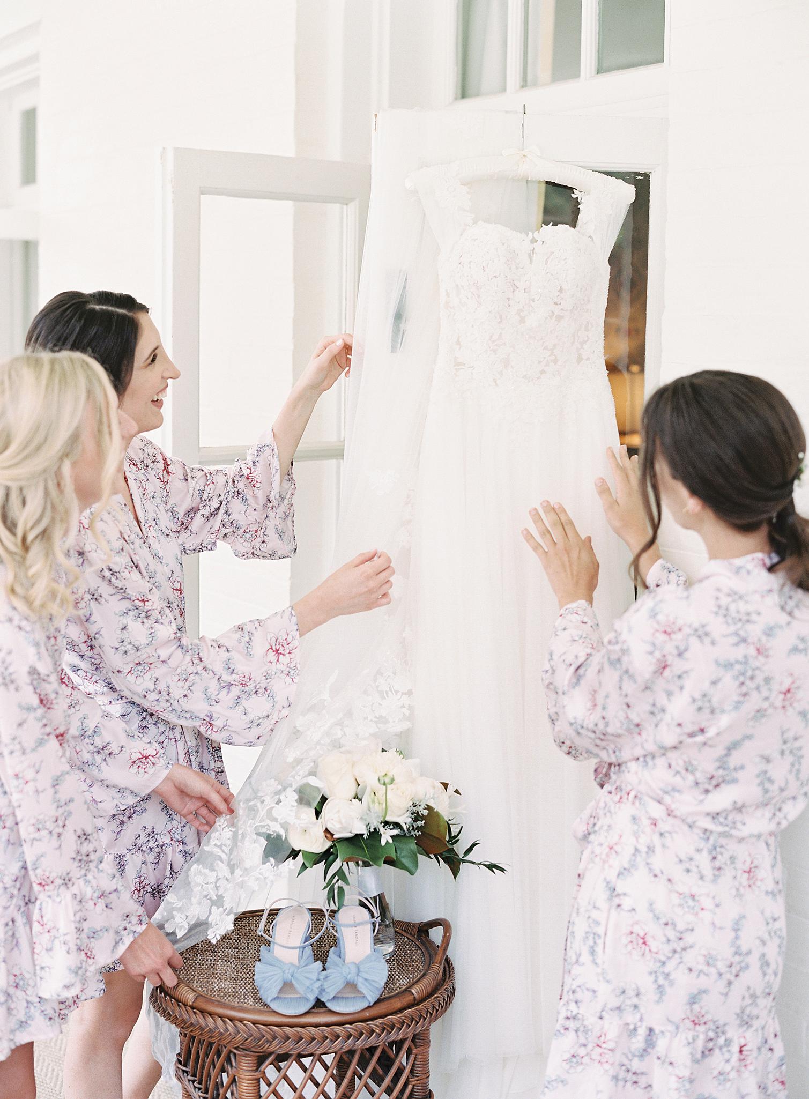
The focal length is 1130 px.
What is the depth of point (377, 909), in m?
1.797
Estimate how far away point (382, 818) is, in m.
1.729
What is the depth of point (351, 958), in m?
1.668
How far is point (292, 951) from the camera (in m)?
1.667
